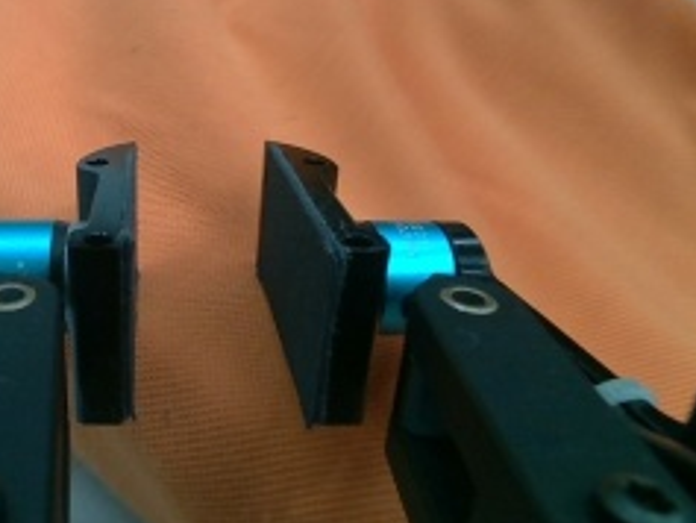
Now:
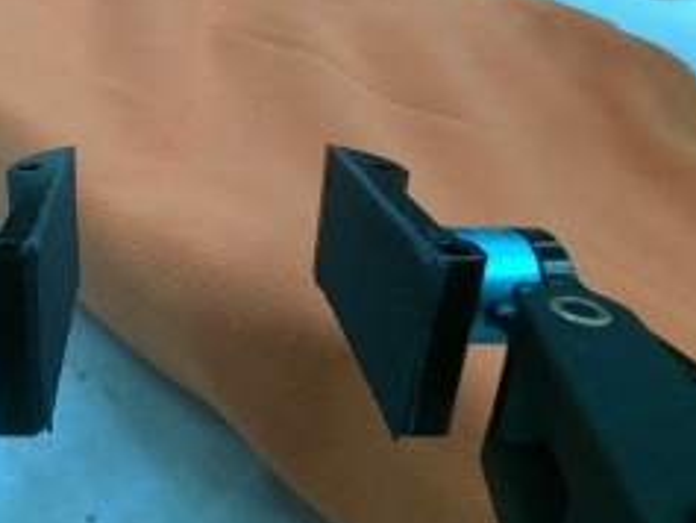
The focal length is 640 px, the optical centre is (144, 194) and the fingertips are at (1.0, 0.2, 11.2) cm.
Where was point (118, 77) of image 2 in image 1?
[114, 88]
